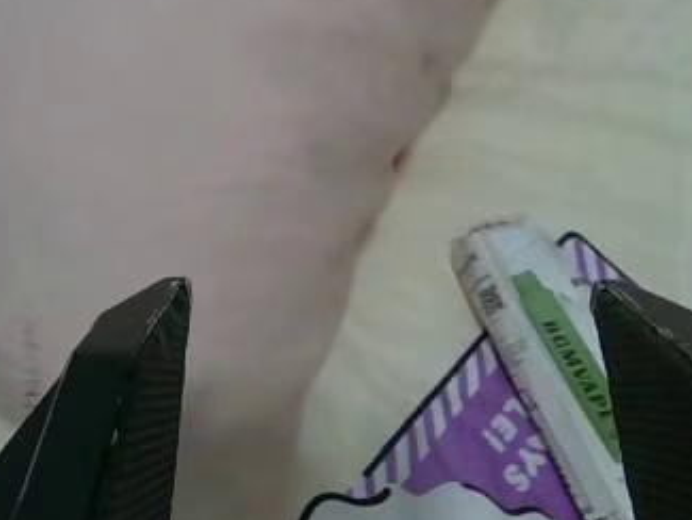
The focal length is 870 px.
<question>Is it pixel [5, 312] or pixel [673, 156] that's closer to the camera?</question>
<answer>pixel [5, 312]</answer>
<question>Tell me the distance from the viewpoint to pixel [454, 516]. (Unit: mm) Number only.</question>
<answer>292</answer>
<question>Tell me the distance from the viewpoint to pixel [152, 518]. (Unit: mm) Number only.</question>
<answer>92</answer>
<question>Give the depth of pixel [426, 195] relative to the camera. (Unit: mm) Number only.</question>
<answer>352</answer>
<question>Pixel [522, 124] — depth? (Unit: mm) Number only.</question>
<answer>377</answer>
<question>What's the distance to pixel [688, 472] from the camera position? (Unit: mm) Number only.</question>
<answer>89</answer>
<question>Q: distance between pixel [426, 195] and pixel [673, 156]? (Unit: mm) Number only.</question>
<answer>116</answer>
